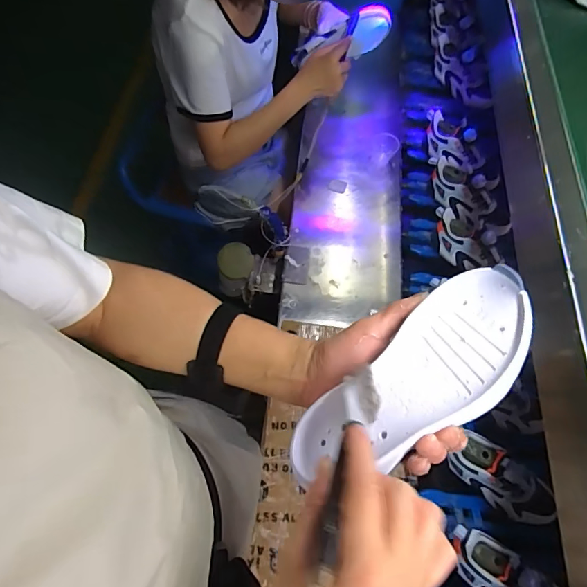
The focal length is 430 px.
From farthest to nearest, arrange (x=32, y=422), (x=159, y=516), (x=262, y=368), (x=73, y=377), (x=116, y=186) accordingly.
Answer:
1. (x=116, y=186)
2. (x=262, y=368)
3. (x=159, y=516)
4. (x=73, y=377)
5. (x=32, y=422)

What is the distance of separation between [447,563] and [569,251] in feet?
1.06

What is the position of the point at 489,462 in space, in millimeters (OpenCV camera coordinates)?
(293, 253, 636)

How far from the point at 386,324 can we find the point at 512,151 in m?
0.73

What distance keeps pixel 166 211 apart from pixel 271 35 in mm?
480

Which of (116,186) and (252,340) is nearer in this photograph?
(252,340)

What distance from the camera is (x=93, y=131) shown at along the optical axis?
1597 mm

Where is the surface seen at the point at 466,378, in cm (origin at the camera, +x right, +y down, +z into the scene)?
(12.8, 6.3, 31.5)

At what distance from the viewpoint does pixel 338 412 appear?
0.34 m

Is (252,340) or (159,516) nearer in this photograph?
(159,516)

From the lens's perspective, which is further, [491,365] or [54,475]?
[491,365]

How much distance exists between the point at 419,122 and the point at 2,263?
97.1cm

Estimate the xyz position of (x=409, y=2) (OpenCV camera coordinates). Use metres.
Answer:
(0.310, -0.777, 1.136)

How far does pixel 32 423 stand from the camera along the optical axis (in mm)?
224

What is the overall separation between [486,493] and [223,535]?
46.8 cm

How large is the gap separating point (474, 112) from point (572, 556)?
3.002 feet

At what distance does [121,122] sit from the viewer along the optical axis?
1597 millimetres

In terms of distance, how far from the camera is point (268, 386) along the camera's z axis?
15.29 inches

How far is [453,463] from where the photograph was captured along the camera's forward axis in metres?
0.67

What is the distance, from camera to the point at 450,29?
102.9cm

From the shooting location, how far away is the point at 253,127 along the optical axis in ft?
2.61

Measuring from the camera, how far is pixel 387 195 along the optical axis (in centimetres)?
92.1

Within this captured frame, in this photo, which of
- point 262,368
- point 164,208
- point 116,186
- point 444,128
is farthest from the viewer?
point 116,186
